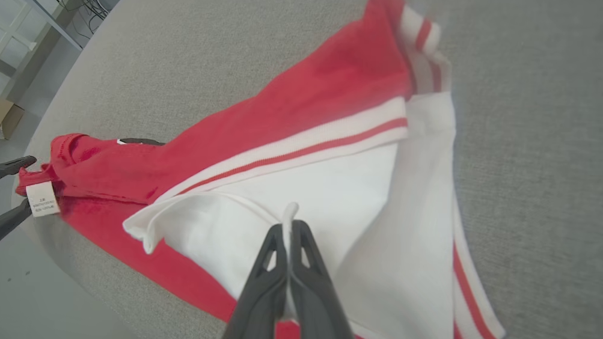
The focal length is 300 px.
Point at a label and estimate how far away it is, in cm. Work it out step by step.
Location: (43, 199)
Endpoints: (37, 184), (47, 214)
Span in pixels = √((47 − 37)² + (214 − 184)²) = 32 px
True span ≈ 3.1 cm
Distance from the camera = focal length × true span / span in pixels = 300 × 3.1 / 32 = 29.1 cm
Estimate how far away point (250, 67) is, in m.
0.23
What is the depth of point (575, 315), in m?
0.10
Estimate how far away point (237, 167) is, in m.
0.17
